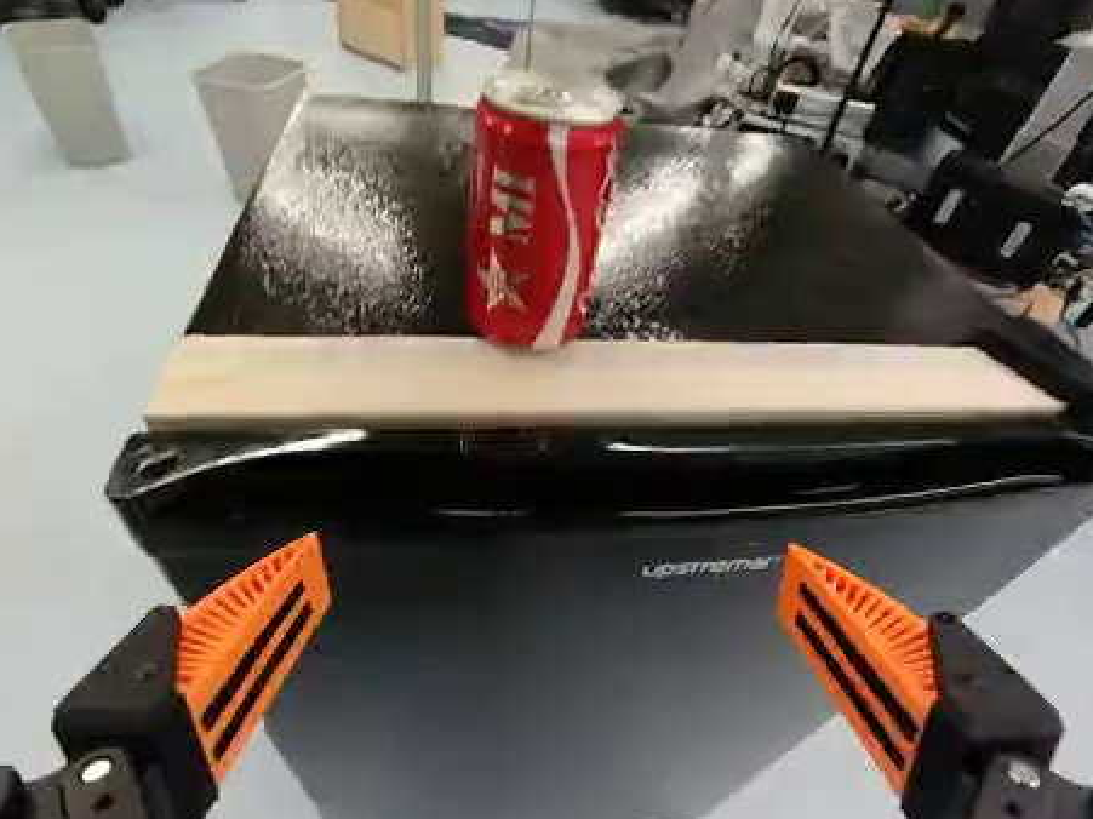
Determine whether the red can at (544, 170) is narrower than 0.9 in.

no

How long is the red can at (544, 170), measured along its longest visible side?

4.1 in

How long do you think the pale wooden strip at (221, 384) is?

16.7 in

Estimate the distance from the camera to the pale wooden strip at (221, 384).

9.6 in

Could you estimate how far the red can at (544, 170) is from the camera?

8.4 in

